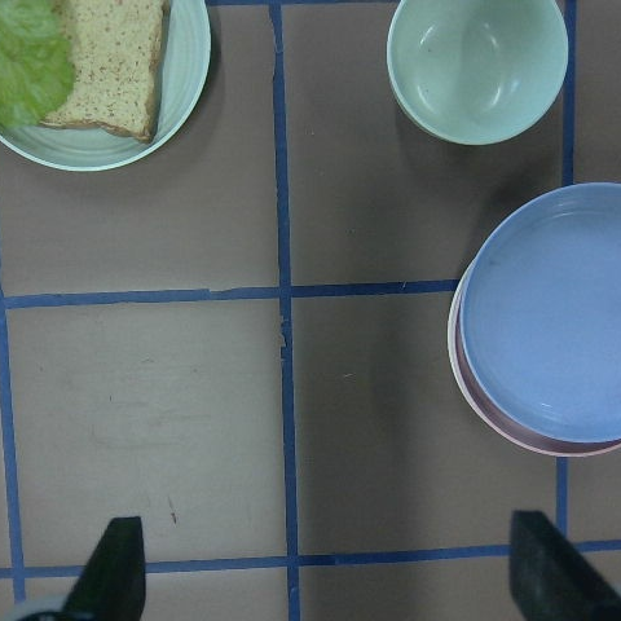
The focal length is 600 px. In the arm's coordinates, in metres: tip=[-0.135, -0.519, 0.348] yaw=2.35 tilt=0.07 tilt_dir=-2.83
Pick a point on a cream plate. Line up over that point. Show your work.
Cream plate: at (67, 149)
Where the gripper would land: (281, 360)
Gap right in the picture ≈ -0.168 m
Gap up in the picture ≈ 0.177 m
Picture right, in the arm's axes = (cos(yaw), sin(yaw)) = (cos(2.35), sin(2.35)) = (-0.703, 0.711)
Picture up, in the arm's axes = (-sin(yaw), cos(yaw)) = (-0.711, -0.703)
Move = gap right × picture right + gap up × picture up = -0.168 × (-0.703, 0.711) + 0.177 × (-0.711, -0.703) = (-0.008, -0.244) m
Goal = tip + move = (-0.135, -0.519) + (-0.008, -0.244) = (-0.143, -0.763) m
Length of the move = √((-0.008)² + (-0.244)²) = 0.244 m
Lined up before the move (within 0.02 m)? 0.244 ≥ 0.02, so no
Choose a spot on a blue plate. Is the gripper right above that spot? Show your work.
Blue plate: at (573, 313)
Where the gripper would land: (281, 360)
Gap right in the picture ≈ 0.247 m
Gap up in the picture ≈ 0.035 m
Picture right, in the arm's axes = (cos(yaw), sin(yaw)) = (cos(2.35), sin(2.35)) = (-0.703, 0.711)
Picture up, in the arm's axes = (-sin(yaw), cos(yaw)) = (-0.711, -0.703)
Move = gap right × picture right + gap up × picture up = 0.247 × (-0.703, 0.711) + 0.035 × (-0.711, -0.703) = (-0.199, 0.151) m
Goal = tip + move = (-0.135, -0.519) + (-0.199, 0.151) = (-0.334, -0.368) m
Length of the move = √((-0.199)² + 0.151²) = 0.250 m
Lined up (within 0.02 m)? 0.250 ≥ 0.02, so no
